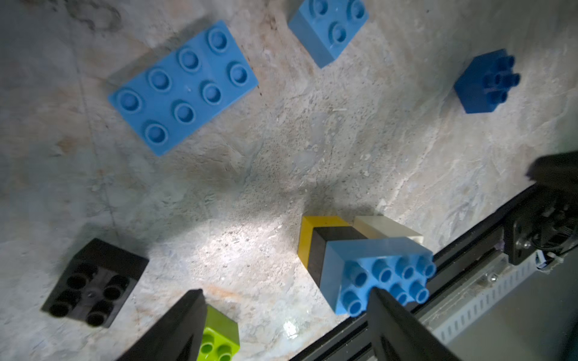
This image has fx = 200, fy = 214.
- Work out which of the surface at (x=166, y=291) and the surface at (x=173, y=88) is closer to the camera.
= surface at (x=173, y=88)
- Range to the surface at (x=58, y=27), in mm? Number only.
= 95
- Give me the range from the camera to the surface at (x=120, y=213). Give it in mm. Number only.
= 119
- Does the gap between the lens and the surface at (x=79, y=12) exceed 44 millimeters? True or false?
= true
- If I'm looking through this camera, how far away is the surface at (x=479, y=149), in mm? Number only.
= 199
